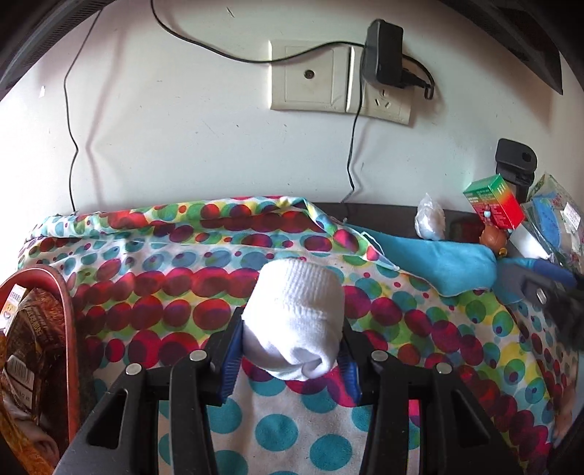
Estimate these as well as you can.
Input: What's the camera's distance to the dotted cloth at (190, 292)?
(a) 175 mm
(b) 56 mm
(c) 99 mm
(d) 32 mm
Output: a
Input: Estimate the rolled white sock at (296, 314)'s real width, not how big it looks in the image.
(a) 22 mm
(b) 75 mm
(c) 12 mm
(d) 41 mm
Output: d
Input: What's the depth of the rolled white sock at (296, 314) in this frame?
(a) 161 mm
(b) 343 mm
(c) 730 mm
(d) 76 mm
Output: d
